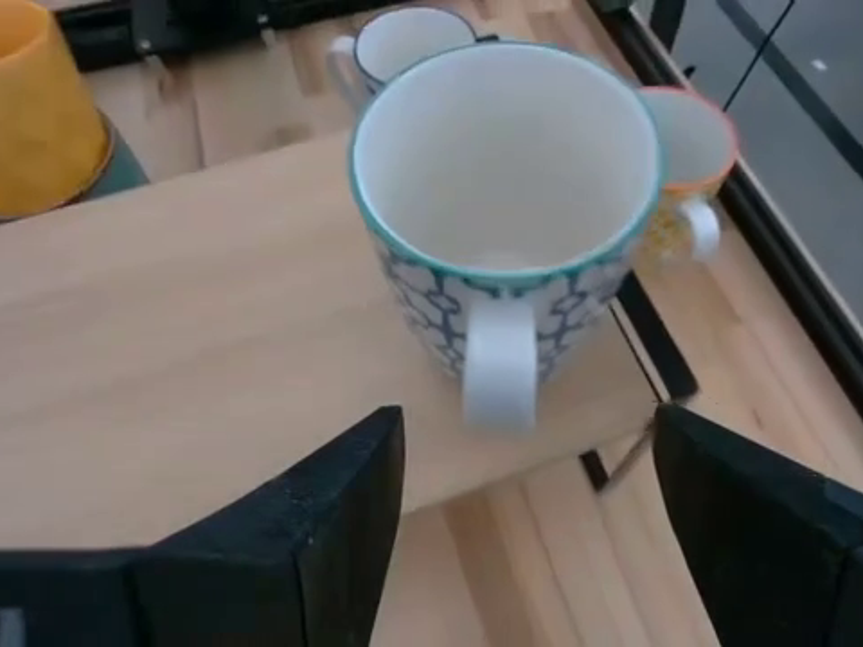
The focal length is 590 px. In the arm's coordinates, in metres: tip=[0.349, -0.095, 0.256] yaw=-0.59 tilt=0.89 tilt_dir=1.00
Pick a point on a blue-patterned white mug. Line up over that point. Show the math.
Blue-patterned white mug: at (507, 151)
Spot straight below the gripper: (512, 589)
Offset right in the picture: about -0.004 m
Offset up in the picture: about 0.102 m
Picture right, in the arm's axes = (cos(yaw), sin(yaw)) = (cos(-0.59), sin(-0.59)) = (0.831, -0.556)
Picture up, in the arm's axes = (-sin(yaw), cos(yaw)) = (0.556, 0.831)
Move = offset right * picture right + offset up * picture up = -0.004 * (0.831, -0.556) + 0.102 * (0.556, 0.831) = (0.053, 0.087) m
New position = tip + move = (0.349, -0.095) + (0.053, 0.087) = (0.402, -0.008) m
Length of the move = sqrt(0.053^2 + 0.087^2) = 0.102 m
Lined up before the move (within 0.02 m)? 0.102 >= 0.02, so no
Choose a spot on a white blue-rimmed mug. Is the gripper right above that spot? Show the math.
White blue-rimmed mug: at (410, 33)
Spot straight below the gripper: (512, 589)
Offset right in the picture: about -0.066 m
Offset up in the picture: about 0.353 m
Picture right, in the arm's axes = (cos(yaw), sin(yaw)) = (cos(-0.59), sin(-0.59)) = (0.831, -0.556)
Picture up, in the arm's axes = (-sin(yaw), cos(yaw)) = (0.556, 0.831)
Move = offset right * picture right + offset up * picture up = -0.066 * (0.831, -0.556) + 0.353 * (0.556, 0.831) = (0.141, 0.330) m
New position = tip + move = (0.349, -0.095) + (0.141, 0.330) = (0.490, 0.235) m
Length of the move = sqrt(0.141^2 + 0.330^2) = 0.359 m
Lined up (within 0.02 m)? 0.359 >= 0.02, so no
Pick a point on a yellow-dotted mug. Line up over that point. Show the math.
Yellow-dotted mug: at (694, 126)
Spot straight below the gripper: (512, 589)
Offset right in the picture: about 0.123 m
Offset up in the picture: about 0.267 m
Picture right, in the arm's axes = (cos(yaw), sin(yaw)) = (cos(-0.59), sin(-0.59)) = (0.831, -0.556)
Picture up, in the arm's axes = (-sin(yaw), cos(yaw)) = (0.556, 0.831)
Move = offset right * picture right + offset up * picture up = 0.123 * (0.831, -0.556) + 0.267 * (0.556, 0.831) = (0.251, 0.153) m
New position = tip + move = (0.349, -0.095) + (0.251, 0.153) = (0.600, 0.058) m
Length of the move = sqrt(0.251^2 + 0.153^2) = 0.294 m
Lined up before the move (within 0.02 m)? 0.294 >= 0.02, so no
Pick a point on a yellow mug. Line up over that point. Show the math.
Yellow mug: at (8, 124)
Spot straight below the gripper: (512, 589)
Offset right in the picture: about -0.253 m
Offset up in the picture: about 0.196 m
Picture right, in the arm's axes = (cos(yaw), sin(yaw)) = (cos(-0.59), sin(-0.59)) = (0.831, -0.556)
Picture up, in the arm's axes = (-sin(yaw), cos(yaw)) = (0.556, 0.831)
Move = offset right * picture right + offset up * picture up = -0.253 * (0.831, -0.556) + 0.196 * (0.556, 0.831) = (-0.101, 0.304) m
New position = tip + move = (0.349, -0.095) + (-0.101, 0.304) = (0.248, 0.209) m
Length of the move = sqrt((-0.101)^2 + 0.304^2) = 0.320 m
Lined up before the move (within 0.02 m)? 0.320 >= 0.02, so no
